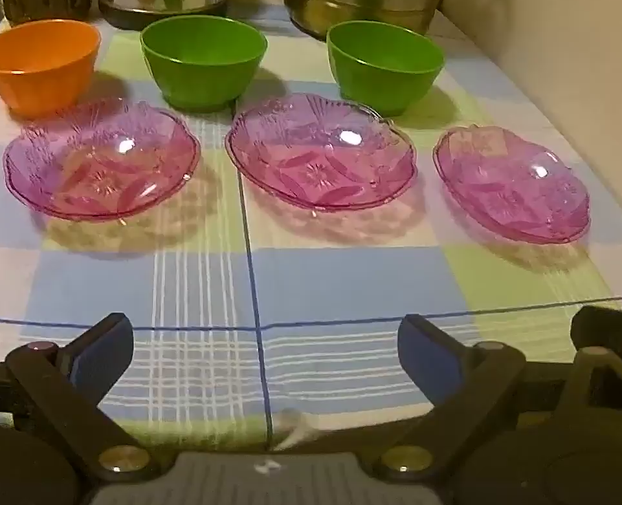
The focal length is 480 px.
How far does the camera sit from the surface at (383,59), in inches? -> It's 24 inches away.
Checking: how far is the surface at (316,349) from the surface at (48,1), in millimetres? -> Just about 656 millimetres.
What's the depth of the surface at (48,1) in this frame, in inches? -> The camera is 23 inches from the surface at (48,1).
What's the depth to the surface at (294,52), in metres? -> About 0.67 metres from the camera.
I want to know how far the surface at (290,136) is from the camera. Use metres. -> That's 0.50 metres.
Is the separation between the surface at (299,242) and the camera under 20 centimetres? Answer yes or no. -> No.
